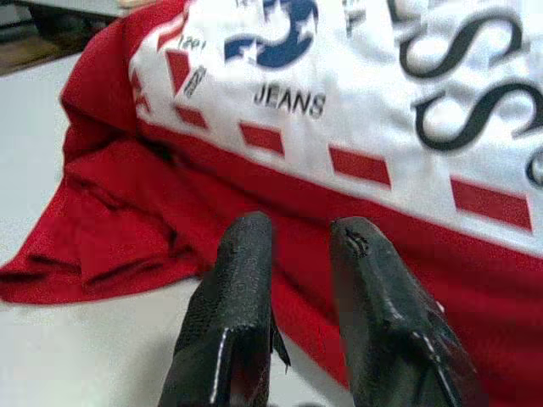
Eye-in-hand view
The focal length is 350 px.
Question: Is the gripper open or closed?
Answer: The gripper is open.

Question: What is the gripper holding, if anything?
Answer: Nothing

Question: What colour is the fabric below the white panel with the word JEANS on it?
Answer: Red

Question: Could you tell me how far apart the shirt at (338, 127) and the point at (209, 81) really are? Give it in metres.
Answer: about 0.07 m

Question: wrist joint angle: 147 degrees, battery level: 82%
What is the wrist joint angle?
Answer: 147 degrees

